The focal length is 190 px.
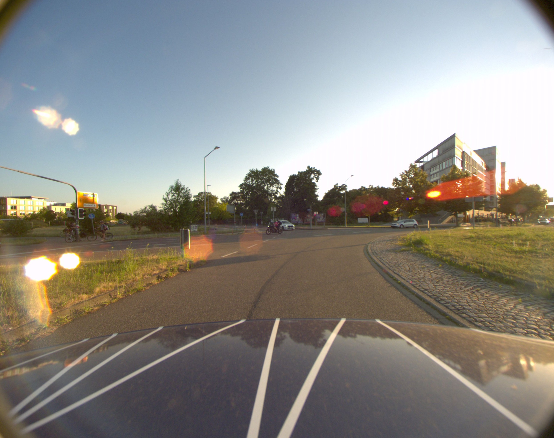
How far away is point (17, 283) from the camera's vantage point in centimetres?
486

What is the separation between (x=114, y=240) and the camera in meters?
18.5

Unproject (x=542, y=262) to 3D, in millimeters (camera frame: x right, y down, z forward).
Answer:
(7663, 1183, 5637)

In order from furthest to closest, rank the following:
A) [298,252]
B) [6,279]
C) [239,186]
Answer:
[239,186] > [298,252] > [6,279]

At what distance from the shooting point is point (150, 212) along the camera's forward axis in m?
26.6

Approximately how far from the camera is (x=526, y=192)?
163ft

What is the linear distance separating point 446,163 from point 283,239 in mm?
81193

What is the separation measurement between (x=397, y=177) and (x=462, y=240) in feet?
121

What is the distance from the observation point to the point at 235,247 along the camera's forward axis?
12207mm

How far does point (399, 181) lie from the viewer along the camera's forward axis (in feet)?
139

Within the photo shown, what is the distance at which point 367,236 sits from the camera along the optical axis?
1702 centimetres

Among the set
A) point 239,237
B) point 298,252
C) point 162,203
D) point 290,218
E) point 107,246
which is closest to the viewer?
point 298,252

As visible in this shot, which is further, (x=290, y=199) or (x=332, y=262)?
(x=290, y=199)

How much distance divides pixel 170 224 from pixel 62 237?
11535 millimetres

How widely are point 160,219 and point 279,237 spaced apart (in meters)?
18.8

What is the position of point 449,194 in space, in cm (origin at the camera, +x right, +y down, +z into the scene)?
(3409, -521, 3875)

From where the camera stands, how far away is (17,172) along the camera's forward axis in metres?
13.8

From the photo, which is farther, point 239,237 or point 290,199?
point 290,199

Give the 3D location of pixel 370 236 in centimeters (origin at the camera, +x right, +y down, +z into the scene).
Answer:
(805, 132, 1693)

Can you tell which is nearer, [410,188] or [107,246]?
[107,246]

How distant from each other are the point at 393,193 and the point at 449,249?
134 feet

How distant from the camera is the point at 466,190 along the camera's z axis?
38.6m

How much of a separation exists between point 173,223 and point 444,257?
30430 millimetres
